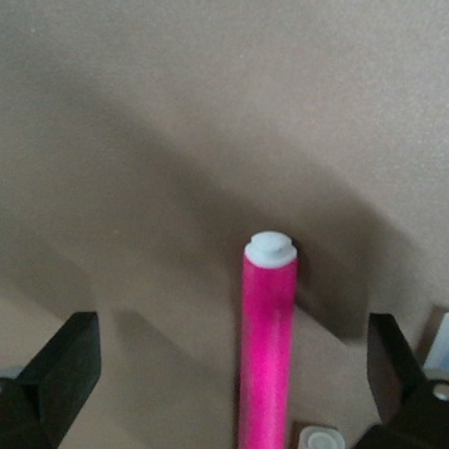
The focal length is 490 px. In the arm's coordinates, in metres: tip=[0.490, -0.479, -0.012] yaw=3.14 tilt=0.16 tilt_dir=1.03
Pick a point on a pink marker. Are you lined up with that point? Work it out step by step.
Pink marker: pixel (268, 360)
Going straight down, the gripper lands at: (234, 346)
Error right in the picture ≈ 0.013 m
Error up in the picture ≈ 0.005 m (measured parallel to the ground, though from here the point appears below the landing spot)
Picture right, in the arm's axes = (cos(yaw), sin(yaw)) = (cos(3.14), sin(3.14)) = (-1.000, 0.002)
Picture up, in the arm's axes = (-sin(yaw), cos(yaw)) = (-0.002, -1.000)
Move = error right × picture right + error up × picture up = 0.013 × (-1.000, 0.002) + 0.005 × (-0.002, -1.000) = (-0.013, -0.005) m
New position = tip + move = (0.490, -0.479) + (-0.013, -0.005) = (0.477, -0.484) m
Distance to move = √((-0.013)² + (-0.005)²) = 0.014 m
Lined up (within 0.02 m)? 0.014 < 0.02, so yes
